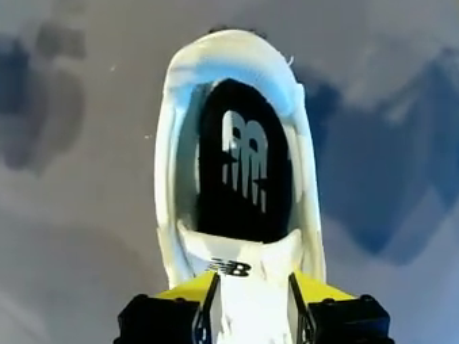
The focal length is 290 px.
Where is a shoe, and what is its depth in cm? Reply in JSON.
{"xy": [234, 160], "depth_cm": 16.9}
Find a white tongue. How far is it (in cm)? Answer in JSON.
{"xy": [207, 247], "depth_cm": 12.4}
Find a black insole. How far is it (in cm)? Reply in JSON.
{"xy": [247, 192], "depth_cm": 17.1}
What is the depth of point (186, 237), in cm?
12.8
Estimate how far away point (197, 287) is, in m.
0.095
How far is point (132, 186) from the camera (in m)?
0.207
